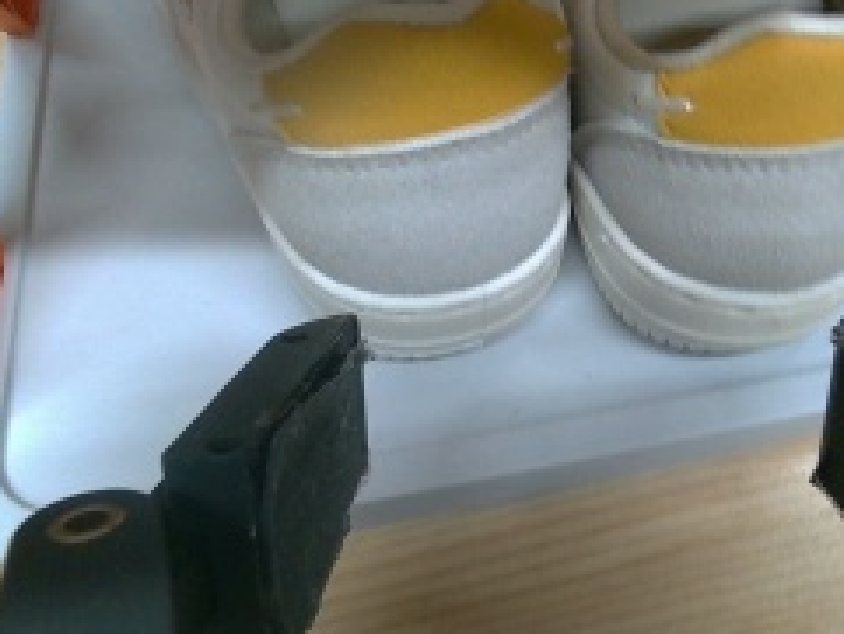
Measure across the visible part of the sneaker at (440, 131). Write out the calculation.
Real size ≈ 5.6 cm
Opposite edges: (225, 131), (565, 131)
Apparent size = 565 − 225 = 340 px
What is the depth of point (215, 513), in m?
0.07
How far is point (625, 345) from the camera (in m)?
0.16
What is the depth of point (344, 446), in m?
0.09
